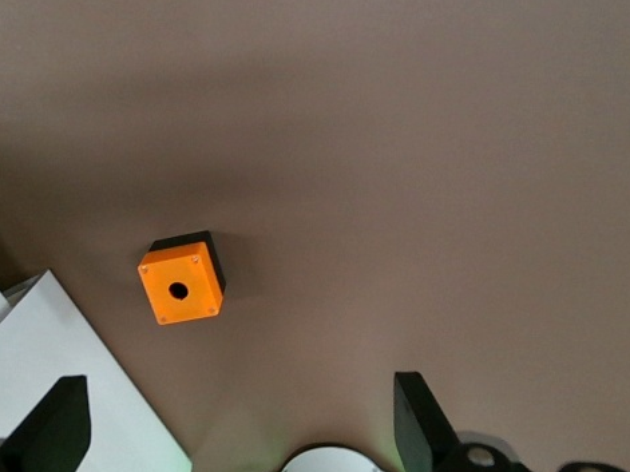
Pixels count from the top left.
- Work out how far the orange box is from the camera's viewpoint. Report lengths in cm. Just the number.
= 58
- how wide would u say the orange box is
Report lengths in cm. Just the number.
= 9
